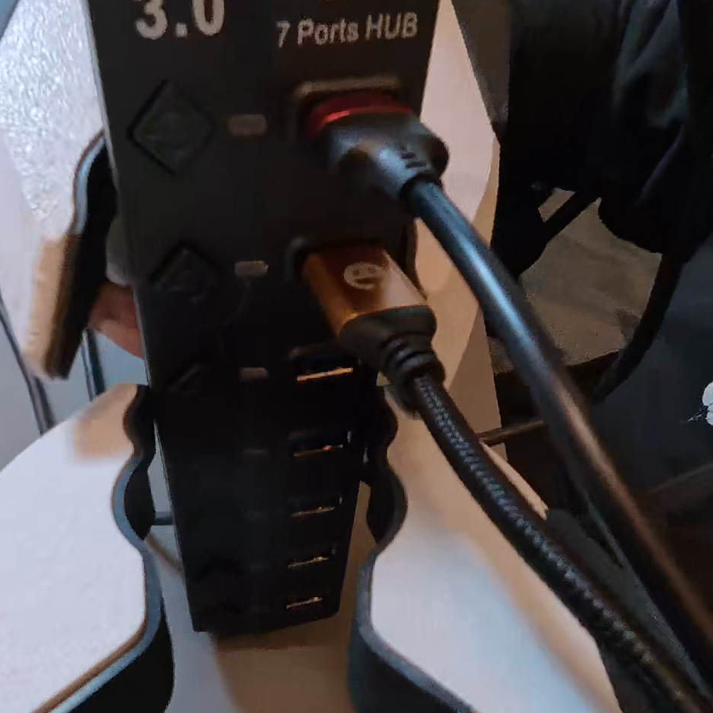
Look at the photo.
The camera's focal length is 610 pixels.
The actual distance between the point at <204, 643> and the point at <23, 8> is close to 16.8 cm.
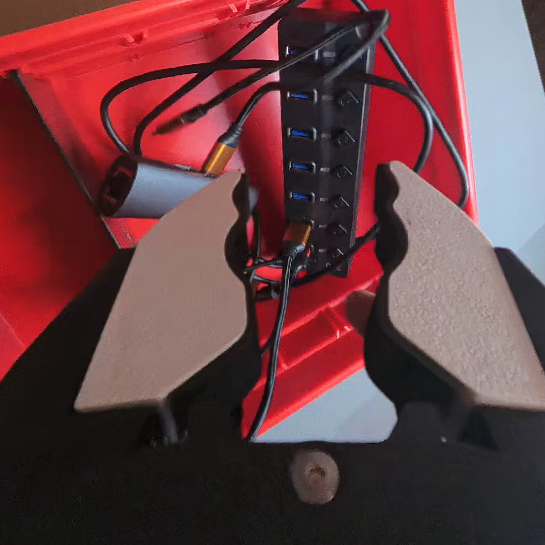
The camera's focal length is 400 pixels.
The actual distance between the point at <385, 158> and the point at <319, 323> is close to 12.5 cm.
